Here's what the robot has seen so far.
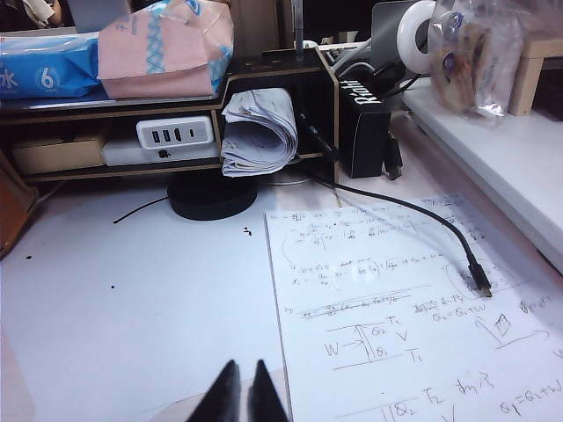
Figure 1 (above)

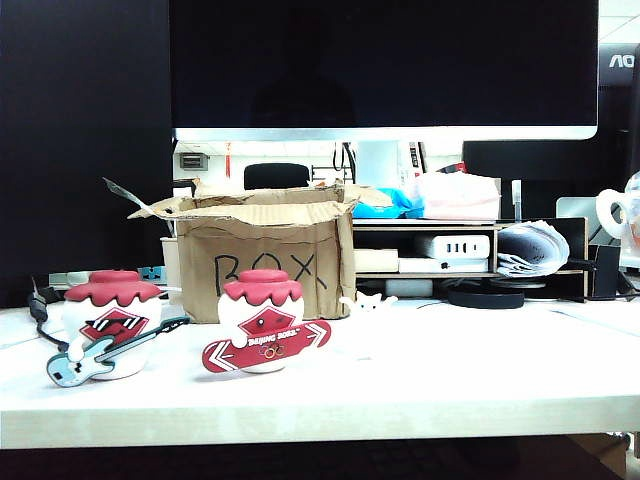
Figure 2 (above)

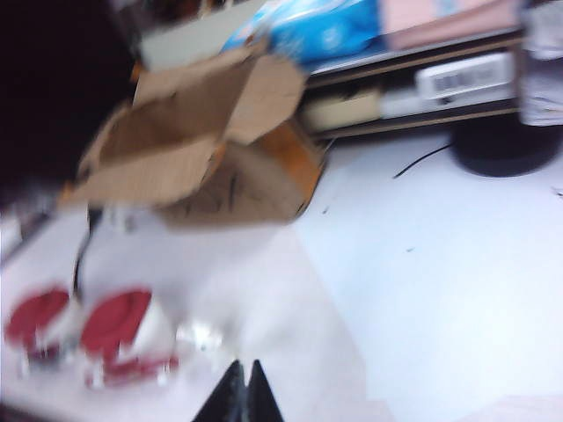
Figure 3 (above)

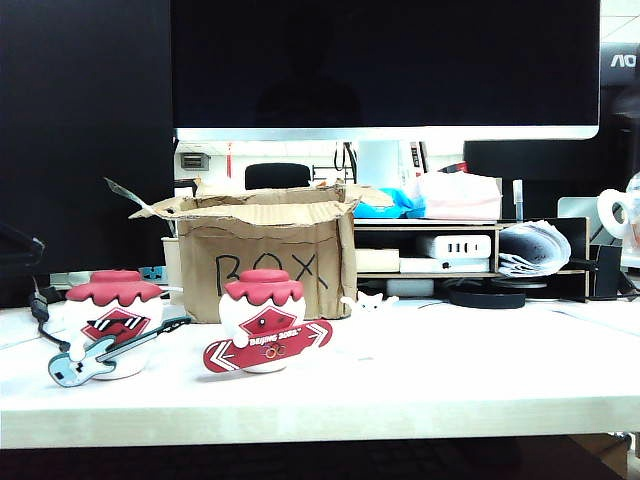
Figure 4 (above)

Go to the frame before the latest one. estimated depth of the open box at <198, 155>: 35 cm
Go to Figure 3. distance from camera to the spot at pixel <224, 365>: 33 cm
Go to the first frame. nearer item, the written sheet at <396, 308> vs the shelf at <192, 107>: the written sheet
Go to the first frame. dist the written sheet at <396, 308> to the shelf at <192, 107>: 27 cm
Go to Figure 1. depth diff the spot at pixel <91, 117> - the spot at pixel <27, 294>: 7 cm
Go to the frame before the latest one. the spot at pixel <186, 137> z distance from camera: 51 cm
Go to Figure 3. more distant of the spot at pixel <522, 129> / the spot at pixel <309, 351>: the spot at pixel <522, 129>
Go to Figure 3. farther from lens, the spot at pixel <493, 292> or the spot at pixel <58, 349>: the spot at pixel <58, 349>
